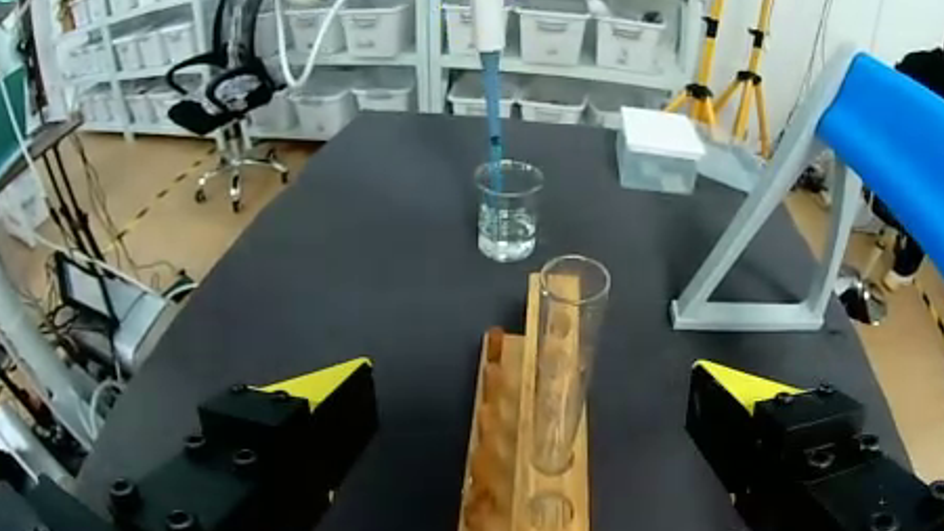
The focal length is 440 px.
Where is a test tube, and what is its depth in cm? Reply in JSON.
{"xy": [575, 282], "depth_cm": 13.2}
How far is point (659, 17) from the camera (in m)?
1.71
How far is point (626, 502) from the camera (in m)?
0.24
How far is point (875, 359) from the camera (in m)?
1.23
